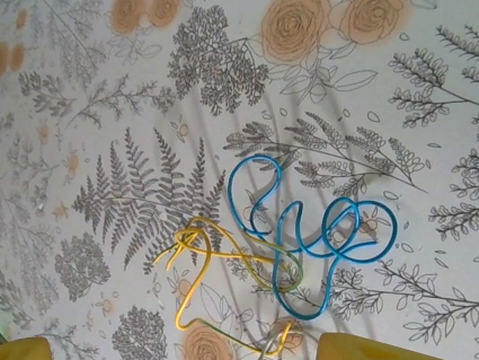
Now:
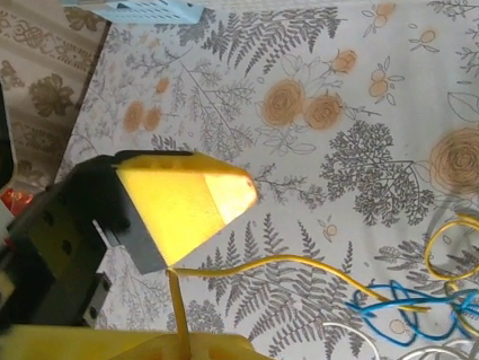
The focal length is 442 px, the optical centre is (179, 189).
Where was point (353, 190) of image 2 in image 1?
[198, 82]
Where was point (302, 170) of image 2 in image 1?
[152, 75]
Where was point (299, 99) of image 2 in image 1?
[142, 0]
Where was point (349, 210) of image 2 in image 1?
[197, 104]
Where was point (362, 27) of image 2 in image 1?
out of view
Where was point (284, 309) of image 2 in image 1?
[152, 223]
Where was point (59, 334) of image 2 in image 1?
moved
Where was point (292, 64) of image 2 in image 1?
out of view
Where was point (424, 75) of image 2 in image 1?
out of view
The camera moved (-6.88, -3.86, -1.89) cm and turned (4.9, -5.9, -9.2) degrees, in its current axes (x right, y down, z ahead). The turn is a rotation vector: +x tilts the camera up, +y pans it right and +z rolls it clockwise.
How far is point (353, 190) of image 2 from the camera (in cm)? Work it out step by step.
Same point in image 1: (198, 82)
Lens distortion: small
Without the rotation = (198, 82) rotated by (-4.9, 5.9, 9.2) degrees = (257, 128)
Disparity in x = 257 - 353 = -96 px
Pixels from centre = 257 - 179 = 78 px
Depth = (focal length × move right - pixels from centre × move ahead) / disparity = (442 × (-6.88) - 78 × (-1.89)) / (-96) = (-3040.96 - (-147.42)) / (-96) = -2893.54 / (-96) = 30.1 cm
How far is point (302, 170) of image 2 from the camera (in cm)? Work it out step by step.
Same point in image 1: (152, 75)
Lens distortion: small
Without the rotation = (152, 75) rotated by (-4.9, 5.9, 9.2) degrees = (213, 115)
Disparity in x = 213 - 302 = -89 px
Pixels from centre = 213 - 179 = 34 px
Depth = (focal length × move right - pixels from centre × move ahead) / disparity = (442 × (-6.88) - 34 × (-1.89)) / (-89) = (-3040.96 - (-64.26)) / (-89) = -2976.7 / (-89) = 33.4 cm
